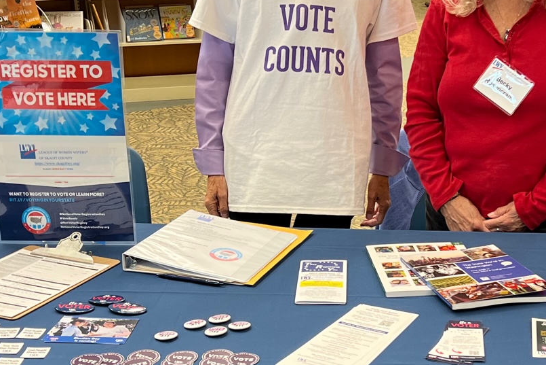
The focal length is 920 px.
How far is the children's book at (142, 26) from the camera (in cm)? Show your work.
Edge pixels: (122, 24), (161, 24)
Actual span ≈ 30.5 cm
Span in the image = 161 − 122 = 39 px
Depth = focal length × actual span ÷ span in the image = 920 × 30.5 ÷ 39 = 719.5 cm
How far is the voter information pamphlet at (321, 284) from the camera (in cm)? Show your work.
Edge pixels: (297, 282), (346, 282)
Actual span ≈ 9.8 cm
Span in the image = 346 − 297 = 49 px
Depth = focal length × actual span ÷ span in the image = 920 × 9.8 ÷ 49 = 184.0 cm
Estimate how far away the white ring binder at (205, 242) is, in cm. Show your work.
Edge pixels: (123, 267), (309, 232)
Actual span ≈ 40.3 cm
Span in the image = √((309 − 123)² + (267 − 232)²) = 189 px
Depth = focal length × actual span ÷ span in the image = 920 × 40.3 ÷ 189 = 196.2 cm
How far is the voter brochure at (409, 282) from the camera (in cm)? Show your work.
Edge pixels: (372, 263), (465, 257)
Actual span ≈ 19.1 cm
Span in the image = √((465 − 372)² + (263 − 257)²) = 93 px
Depth = focal length × actual span ÷ span in the image = 920 × 19.1 ÷ 93 = 188.9 cm
